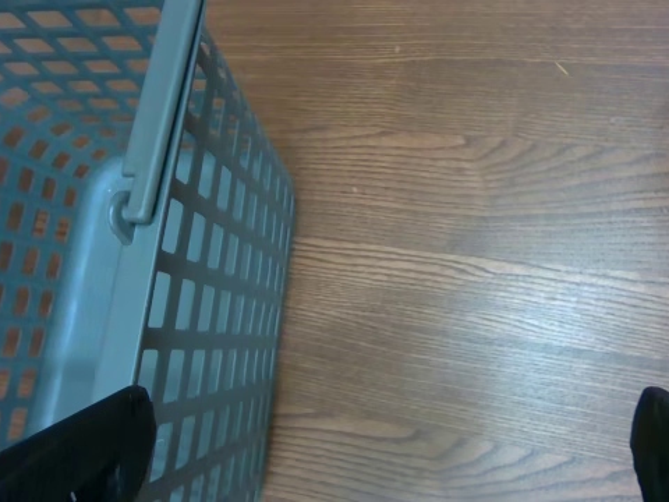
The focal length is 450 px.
fingertip plane to the grey basket @ (131, 294) = 8.6 cm
